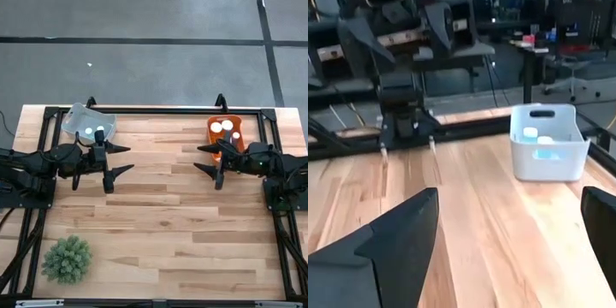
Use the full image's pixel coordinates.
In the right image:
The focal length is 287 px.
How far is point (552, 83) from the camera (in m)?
3.615
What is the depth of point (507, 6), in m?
3.388
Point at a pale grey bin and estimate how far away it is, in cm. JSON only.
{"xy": [549, 145], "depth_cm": 48.1}
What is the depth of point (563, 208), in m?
0.453
